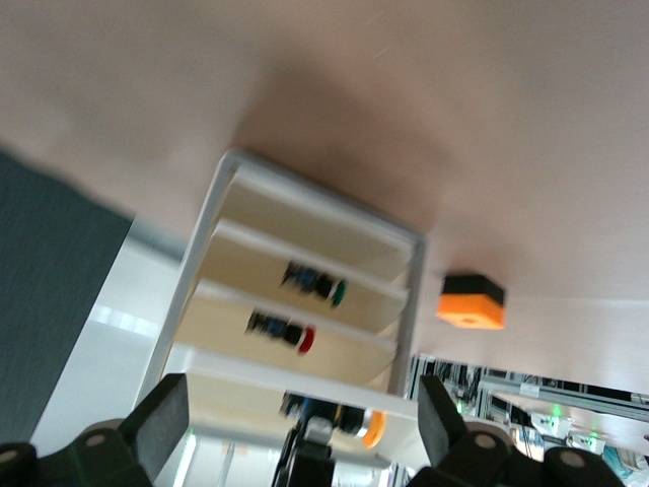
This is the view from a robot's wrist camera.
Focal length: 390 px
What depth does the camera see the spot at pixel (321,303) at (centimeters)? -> 50.4 cm
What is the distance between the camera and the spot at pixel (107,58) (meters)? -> 0.357 m
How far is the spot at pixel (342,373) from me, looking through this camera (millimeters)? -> 523 mm
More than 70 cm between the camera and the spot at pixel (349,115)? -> No
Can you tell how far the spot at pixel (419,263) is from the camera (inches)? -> 20.3 in
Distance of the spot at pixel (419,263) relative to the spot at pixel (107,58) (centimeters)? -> 40.8 cm
